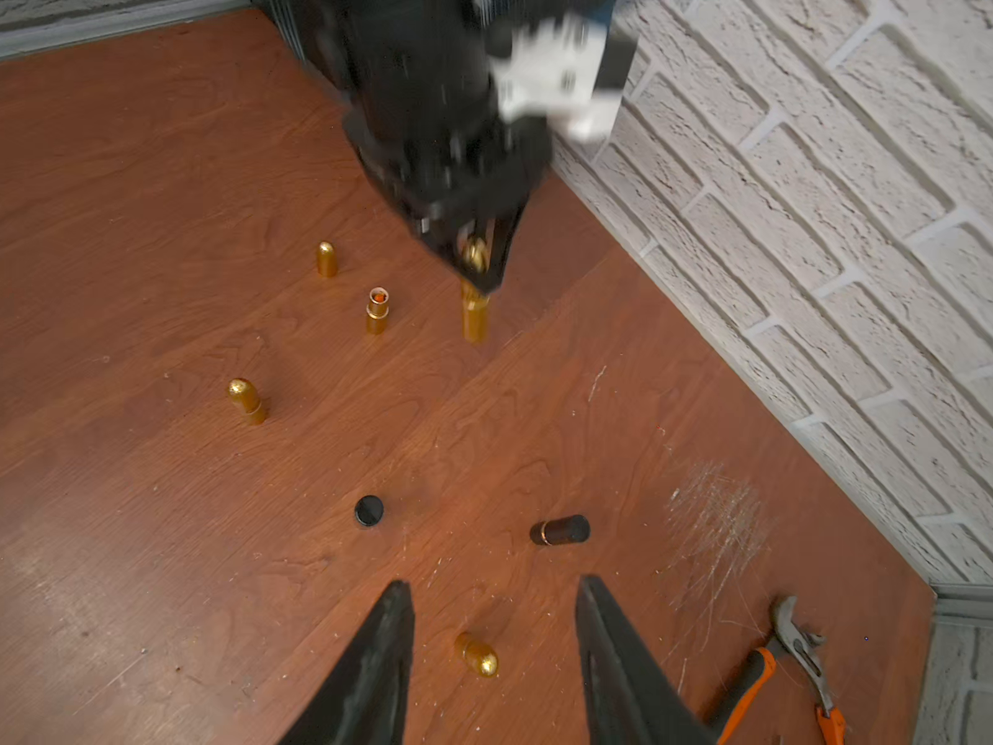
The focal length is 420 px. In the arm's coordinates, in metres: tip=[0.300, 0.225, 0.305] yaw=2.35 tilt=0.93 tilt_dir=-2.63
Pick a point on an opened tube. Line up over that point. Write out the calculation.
Opened tube: at (378, 310)
Going straight down, the gripper lands at: (387, 578)
Gap right in the picture ≈ -0.036 m
Gap up in the picture ≈ 0.211 m
Picture right, in the arm's axes = (cos(yaw), sin(yaw)) = (cos(2.35), sin(2.35)) = (-0.703, 0.711)
Picture up, in the arm's axes = (-sin(yaw), cos(yaw)) = (-0.711, -0.703)
Move = gap right × picture right + gap up × picture up = -0.036 × (-0.703, 0.711) + 0.211 × (-0.711, -0.703) = (-0.125, -0.174) m
Target = tip + move = (0.300, 0.225) + (-0.125, -0.174) = (0.175, 0.051) m
Length of the move = √((-0.125)² + (-0.174)²) = 0.214 m
Lined up before the move (within 0.02 m)? 0.214 ≥ 0.02, so no
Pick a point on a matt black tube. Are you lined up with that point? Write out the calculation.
Matt black tube: at (559, 529)
Going straight down, the gripper lands at: (387, 578)
Gap right in the picture ≈ 0.133 m
Gap up in the picture ≈ 0.036 m
Picture right, in the arm's axes = (cos(yaw), sin(yaw)) = (cos(2.35), sin(2.35)) = (-0.703, 0.711)
Picture up, in the arm's axes = (-sin(yaw), cos(yaw)) = (-0.711, -0.703)
Move = gap right × picture right + gap up × picture up = 0.133 × (-0.703, 0.711) + 0.036 × (-0.711, -0.703) = (-0.119, 0.069) m
Target = tip + move = (0.300, 0.225) + (-0.119, 0.069) = (0.181, 0.294) m
Length of the move = √((-0.119)² + 0.069²) = 0.138 m
Lined up (within 0.02 m)? 0.138 ≥ 0.02, so no
